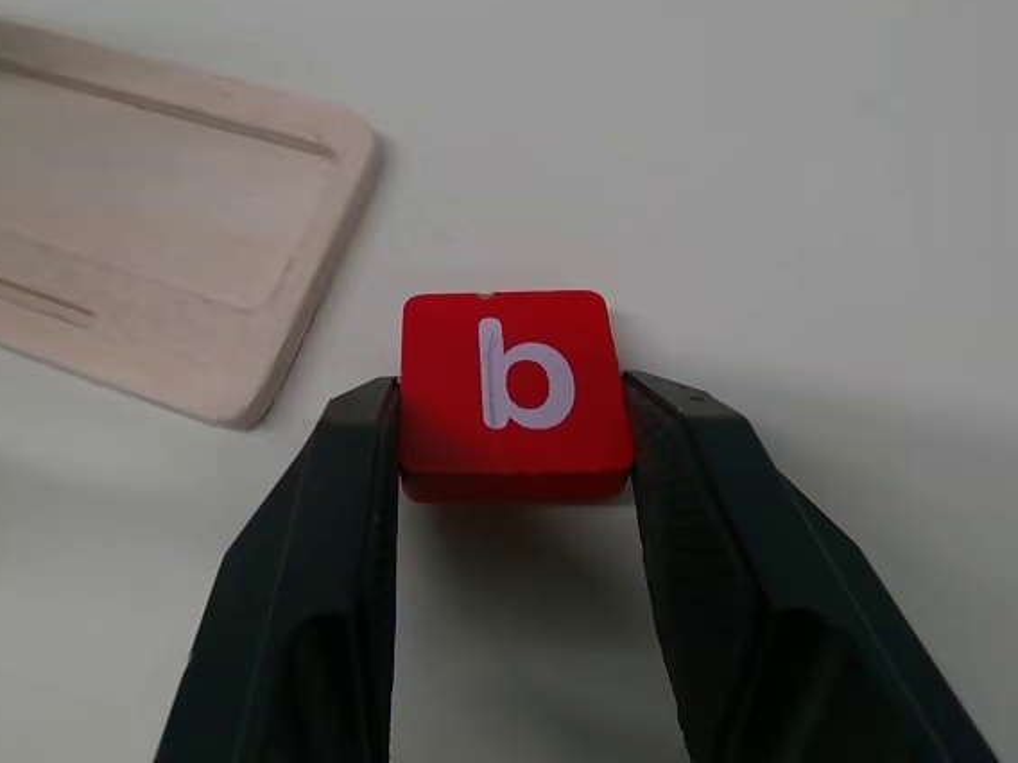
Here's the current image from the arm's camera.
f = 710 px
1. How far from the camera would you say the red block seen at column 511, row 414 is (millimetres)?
96 mm.
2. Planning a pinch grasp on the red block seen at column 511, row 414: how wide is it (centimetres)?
3.0 cm.
